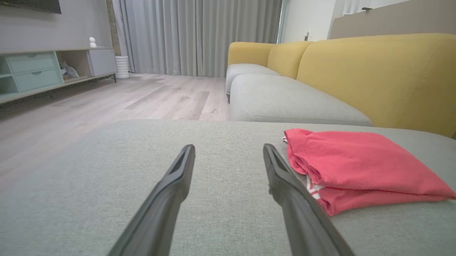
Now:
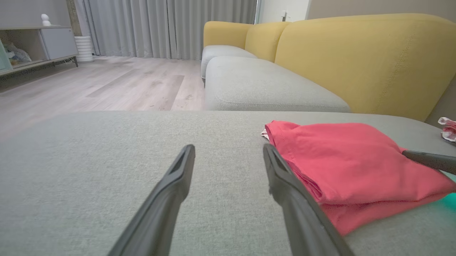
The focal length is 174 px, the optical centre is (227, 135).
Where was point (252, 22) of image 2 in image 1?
[274, 42]
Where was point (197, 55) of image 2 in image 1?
[221, 72]
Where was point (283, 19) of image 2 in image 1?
[305, 38]
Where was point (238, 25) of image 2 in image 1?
[261, 45]
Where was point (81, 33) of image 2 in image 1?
[120, 53]
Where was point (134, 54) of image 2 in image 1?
[165, 72]
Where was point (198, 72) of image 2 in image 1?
[223, 88]
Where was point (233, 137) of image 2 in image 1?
[263, 142]
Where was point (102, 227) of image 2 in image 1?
hidden
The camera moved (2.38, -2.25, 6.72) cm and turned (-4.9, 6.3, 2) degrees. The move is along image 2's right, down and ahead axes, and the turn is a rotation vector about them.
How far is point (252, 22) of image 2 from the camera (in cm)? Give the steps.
Same point in image 1: (274, 42)
Lens distortion: small
Corrected for the turn = (274, 42) rotated by (4.9, -6.3, -2) degrees = (252, 23)
Parallax in y = 23 - 22 = 1 px, too small to triangulate
Depth ≈ 316.6 cm
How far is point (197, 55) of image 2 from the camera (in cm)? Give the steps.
Same point in image 1: (221, 72)
Lens distortion: small
Corrected for the turn = (221, 72) rotated by (4.9, -6.3, -2) degrees = (199, 54)
Parallax in x = 199 - 197 = 2 px, too small to triangulate
Depth ≈ 333.4 cm
